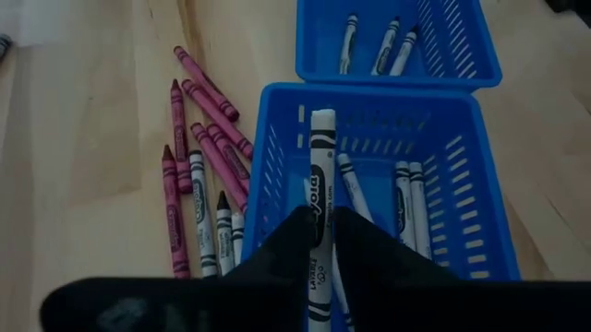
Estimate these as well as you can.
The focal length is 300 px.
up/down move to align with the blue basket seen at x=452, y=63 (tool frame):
Up 0.054 meters.
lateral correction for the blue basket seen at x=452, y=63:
Right.
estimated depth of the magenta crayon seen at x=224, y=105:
0.212 meters.
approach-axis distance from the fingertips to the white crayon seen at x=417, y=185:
0.074 meters.
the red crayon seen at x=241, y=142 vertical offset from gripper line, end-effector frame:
Up 0.003 meters.
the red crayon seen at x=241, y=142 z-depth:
0.201 meters.
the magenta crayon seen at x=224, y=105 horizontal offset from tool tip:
Left 0.062 meters.
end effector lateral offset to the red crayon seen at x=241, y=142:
Left 0.048 meters.
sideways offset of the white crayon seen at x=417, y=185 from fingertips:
Right 0.064 meters.
